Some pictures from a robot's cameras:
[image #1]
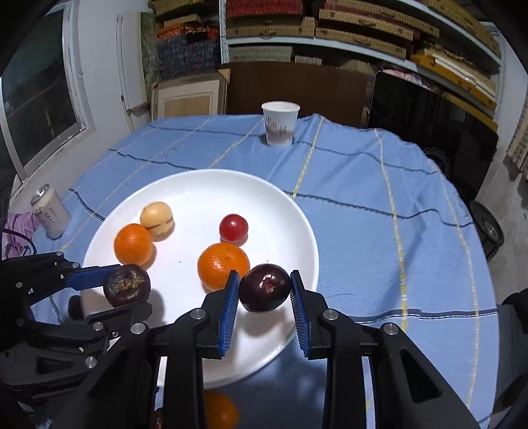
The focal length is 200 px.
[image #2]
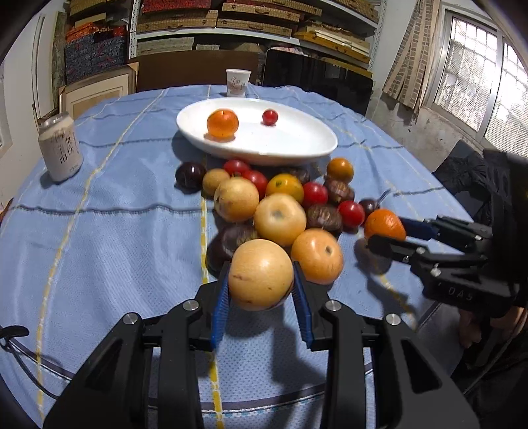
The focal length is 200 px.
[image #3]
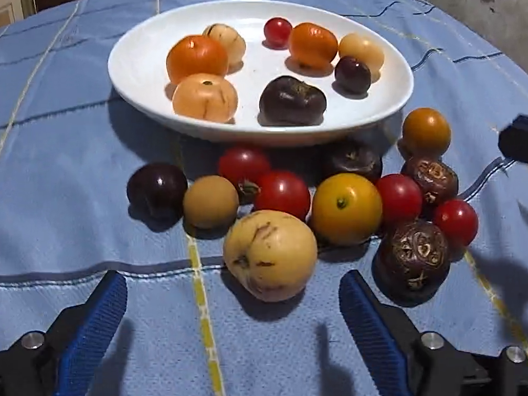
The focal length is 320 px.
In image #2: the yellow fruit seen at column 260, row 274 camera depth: 0.09 meters
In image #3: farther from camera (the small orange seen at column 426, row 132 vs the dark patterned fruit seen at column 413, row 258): the small orange
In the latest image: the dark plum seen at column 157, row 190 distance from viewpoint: 0.16 meters
